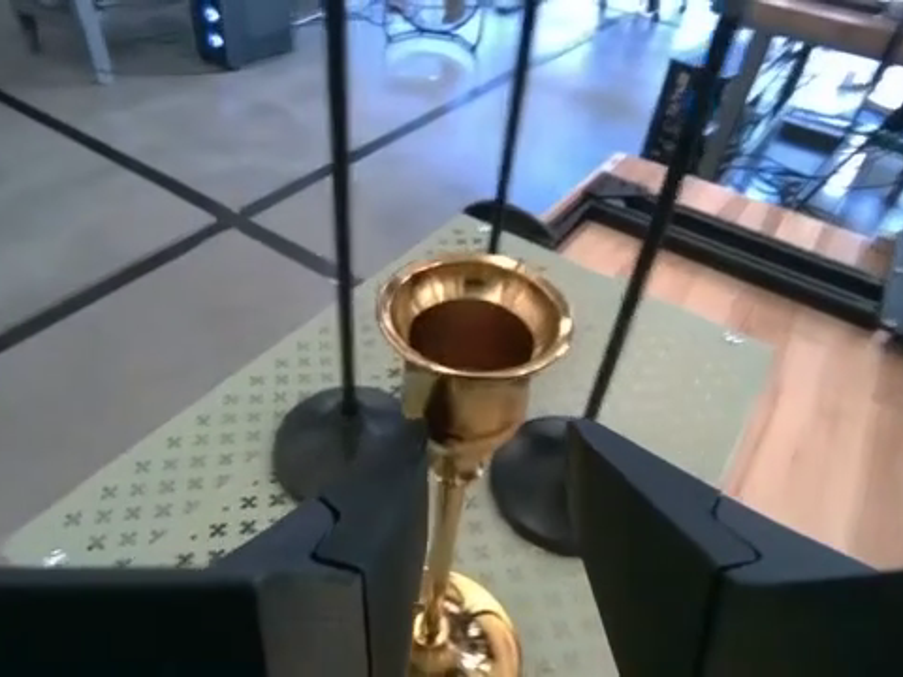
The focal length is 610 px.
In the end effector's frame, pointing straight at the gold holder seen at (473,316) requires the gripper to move up.
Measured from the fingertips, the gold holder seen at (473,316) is 0.025 m away.
